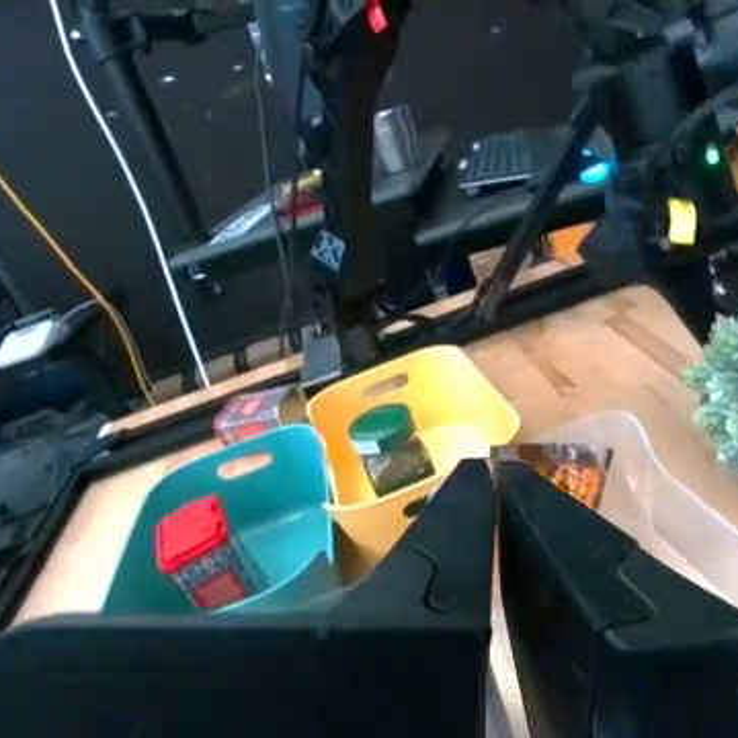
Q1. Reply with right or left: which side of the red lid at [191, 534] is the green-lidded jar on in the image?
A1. right

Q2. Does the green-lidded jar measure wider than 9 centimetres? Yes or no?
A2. no

